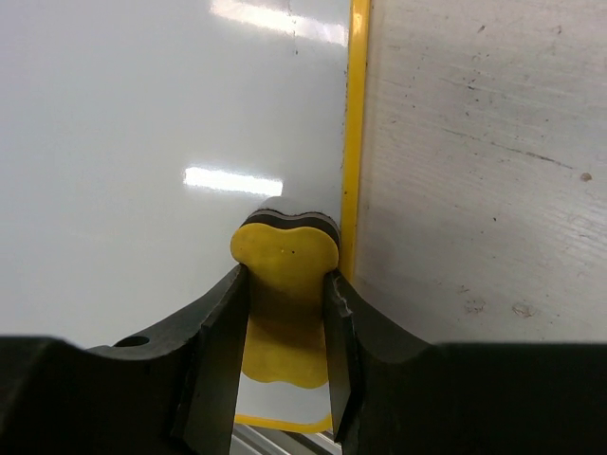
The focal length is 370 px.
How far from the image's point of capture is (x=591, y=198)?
0.353 feet

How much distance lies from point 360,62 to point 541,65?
5.2 cm

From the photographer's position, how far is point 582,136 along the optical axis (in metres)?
0.104

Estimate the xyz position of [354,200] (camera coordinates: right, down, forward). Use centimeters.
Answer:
(1.9, -1.2, 14.0)

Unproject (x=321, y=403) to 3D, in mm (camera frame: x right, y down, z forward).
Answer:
(9, 89, 193)

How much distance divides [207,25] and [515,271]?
14.8 centimetres

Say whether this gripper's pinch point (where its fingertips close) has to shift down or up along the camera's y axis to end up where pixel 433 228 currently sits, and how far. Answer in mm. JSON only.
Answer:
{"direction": "up", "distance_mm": 18}

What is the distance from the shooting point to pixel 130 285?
219 millimetres

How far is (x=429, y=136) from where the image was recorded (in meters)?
0.123

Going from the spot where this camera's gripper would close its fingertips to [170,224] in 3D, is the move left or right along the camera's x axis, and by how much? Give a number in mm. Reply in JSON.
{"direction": "left", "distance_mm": 65}

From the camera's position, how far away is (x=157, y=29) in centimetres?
15.9

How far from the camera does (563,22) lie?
9.7cm

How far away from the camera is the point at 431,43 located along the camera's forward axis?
0.370ft

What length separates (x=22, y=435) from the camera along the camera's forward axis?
34 mm

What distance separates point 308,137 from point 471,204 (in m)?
0.064

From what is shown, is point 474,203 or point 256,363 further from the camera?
point 256,363

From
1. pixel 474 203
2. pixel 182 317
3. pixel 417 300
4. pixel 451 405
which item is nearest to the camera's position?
pixel 451 405

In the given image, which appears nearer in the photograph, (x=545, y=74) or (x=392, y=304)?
(x=545, y=74)

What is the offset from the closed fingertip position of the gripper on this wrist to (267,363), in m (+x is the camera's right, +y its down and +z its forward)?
(-0.009, 0.038, 0.007)

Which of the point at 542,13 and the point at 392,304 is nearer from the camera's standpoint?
the point at 542,13

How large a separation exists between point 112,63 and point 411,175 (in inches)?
5.99

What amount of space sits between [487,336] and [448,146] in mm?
72

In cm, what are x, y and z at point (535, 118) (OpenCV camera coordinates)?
(6.8, -3.4, 10.7)

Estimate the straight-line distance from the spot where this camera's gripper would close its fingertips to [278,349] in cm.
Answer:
3.1

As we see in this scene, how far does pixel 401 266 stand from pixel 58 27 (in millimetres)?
202

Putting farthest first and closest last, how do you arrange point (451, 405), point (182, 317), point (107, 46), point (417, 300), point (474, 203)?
point (107, 46)
point (417, 300)
point (474, 203)
point (182, 317)
point (451, 405)

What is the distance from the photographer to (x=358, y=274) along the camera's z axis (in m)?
0.155
